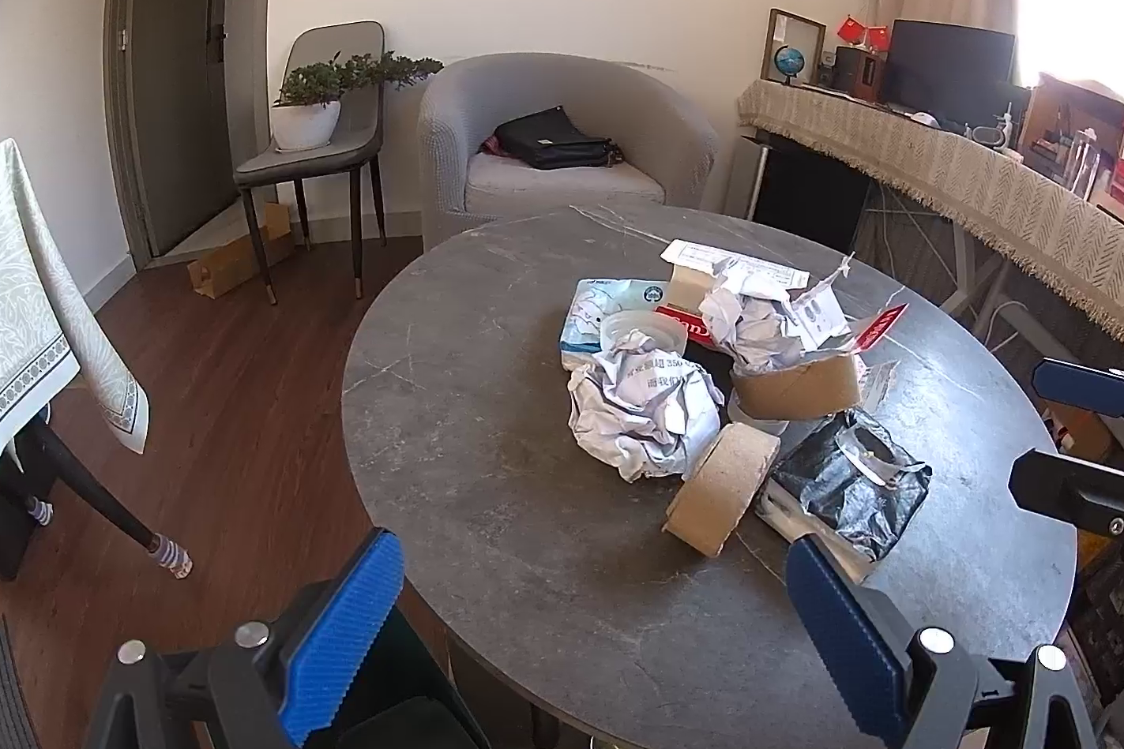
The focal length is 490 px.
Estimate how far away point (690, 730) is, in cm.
11.3
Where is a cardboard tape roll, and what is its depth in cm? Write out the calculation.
Location: (728, 475)
Opposite edges: (696, 468), (751, 503)
Apparent size = √((751 - 696)² + (503 - 468)²) = 65 px
Physical size ≈ 2.0 cm
Distance = focal length × physical size / apparent size = 490 × 2.0 / 65 = 15.1 cm
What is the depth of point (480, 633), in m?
0.13
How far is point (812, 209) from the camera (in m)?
1.50
